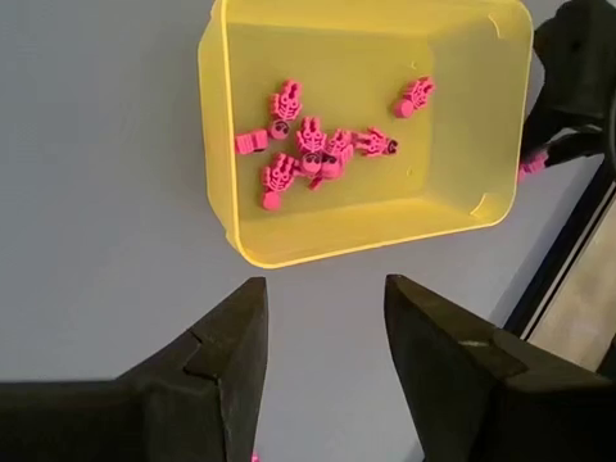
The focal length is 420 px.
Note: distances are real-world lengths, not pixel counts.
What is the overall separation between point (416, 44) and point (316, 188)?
0.121m

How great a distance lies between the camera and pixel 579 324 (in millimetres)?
2118

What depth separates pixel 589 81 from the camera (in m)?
0.259

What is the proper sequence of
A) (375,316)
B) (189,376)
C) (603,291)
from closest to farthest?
(189,376)
(375,316)
(603,291)

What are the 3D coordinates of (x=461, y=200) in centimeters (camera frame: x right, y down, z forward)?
(10.4, -2.1, 29.1)

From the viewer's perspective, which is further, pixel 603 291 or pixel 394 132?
pixel 603 291

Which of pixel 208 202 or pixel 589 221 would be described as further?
pixel 589 221

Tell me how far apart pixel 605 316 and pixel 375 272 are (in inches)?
95.36

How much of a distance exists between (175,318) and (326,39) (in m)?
0.191

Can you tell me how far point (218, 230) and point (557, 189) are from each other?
0.327m

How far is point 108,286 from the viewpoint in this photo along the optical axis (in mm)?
223

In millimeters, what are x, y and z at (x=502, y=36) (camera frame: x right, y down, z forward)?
(115, -116, 254)

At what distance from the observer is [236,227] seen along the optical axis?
7.14 inches

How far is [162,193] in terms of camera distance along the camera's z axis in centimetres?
22.6

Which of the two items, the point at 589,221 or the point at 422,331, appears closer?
the point at 422,331

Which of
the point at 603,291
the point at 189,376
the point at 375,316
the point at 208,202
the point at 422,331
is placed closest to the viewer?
the point at 189,376

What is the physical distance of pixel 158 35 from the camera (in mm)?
207

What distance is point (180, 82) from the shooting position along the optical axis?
21.8 centimetres

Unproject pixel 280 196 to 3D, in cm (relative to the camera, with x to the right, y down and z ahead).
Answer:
(-1.7, -2.1, 25.7)

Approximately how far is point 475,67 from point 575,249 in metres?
0.233

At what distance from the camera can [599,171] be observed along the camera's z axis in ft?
1.388

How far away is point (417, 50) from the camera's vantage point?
0.934ft

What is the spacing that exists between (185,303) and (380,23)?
203 mm
